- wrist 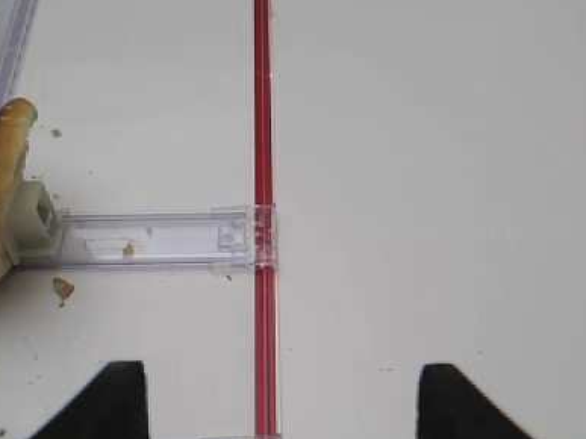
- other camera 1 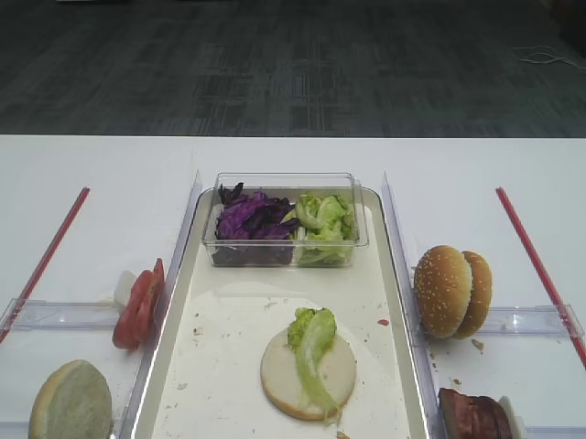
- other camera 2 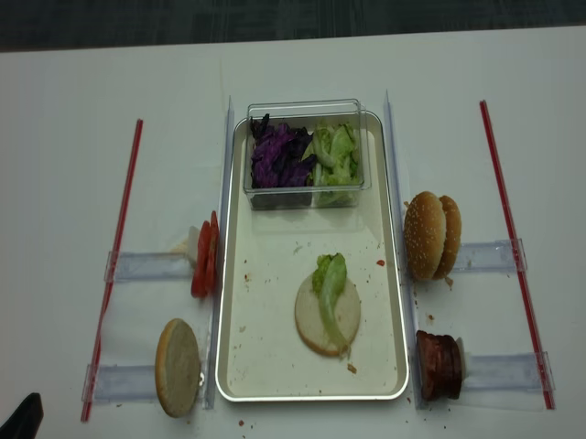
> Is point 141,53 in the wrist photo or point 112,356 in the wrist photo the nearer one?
point 112,356 in the wrist photo
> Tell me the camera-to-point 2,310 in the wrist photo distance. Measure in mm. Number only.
377
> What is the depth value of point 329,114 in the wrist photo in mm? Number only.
465
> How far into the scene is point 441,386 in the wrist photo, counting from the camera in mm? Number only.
107
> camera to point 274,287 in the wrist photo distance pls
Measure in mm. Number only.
390
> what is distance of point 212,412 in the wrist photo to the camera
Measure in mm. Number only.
348
